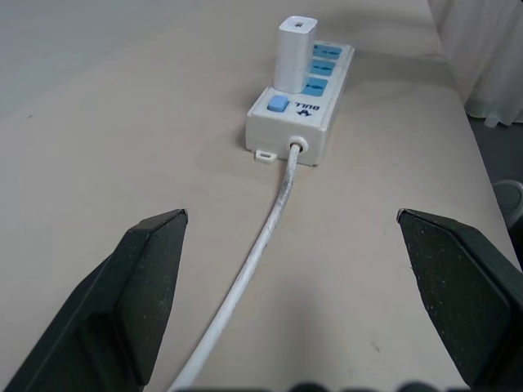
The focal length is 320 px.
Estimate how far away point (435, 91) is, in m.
0.311
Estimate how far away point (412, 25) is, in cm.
45.6
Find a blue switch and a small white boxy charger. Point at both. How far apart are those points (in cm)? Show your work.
Blue switch: at (279, 102), depth ≈ 21.4 cm
Small white boxy charger: at (295, 110), depth ≈ 21.4 cm
Gap in the image plane ≈ 1.2 cm
Depth gap = 21.4 − 21.4 = 0.0 cm
Total distance = √(gap in the image plane² + depth gap²) = √(1.2² + 0.0²) = 1.2 cm
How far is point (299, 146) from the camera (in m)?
0.214
